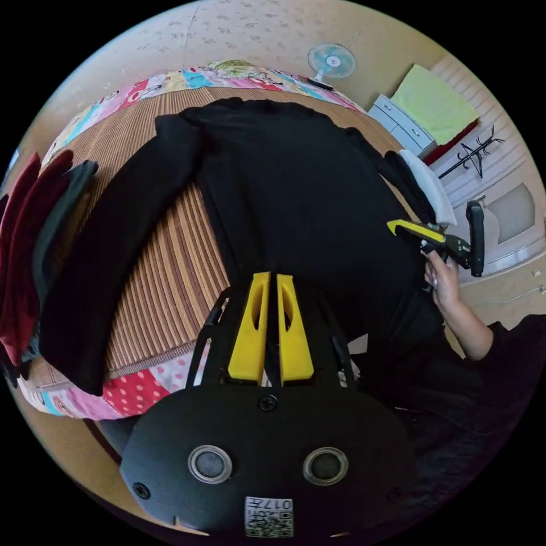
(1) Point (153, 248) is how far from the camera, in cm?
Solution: 16.4cm.
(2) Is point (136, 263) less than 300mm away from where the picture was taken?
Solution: Yep.
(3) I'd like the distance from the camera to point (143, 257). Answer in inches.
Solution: 6.3in.
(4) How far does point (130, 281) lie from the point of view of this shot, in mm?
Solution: 147mm.
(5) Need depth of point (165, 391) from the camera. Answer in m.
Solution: 0.133m.
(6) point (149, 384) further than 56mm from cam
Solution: Yep.
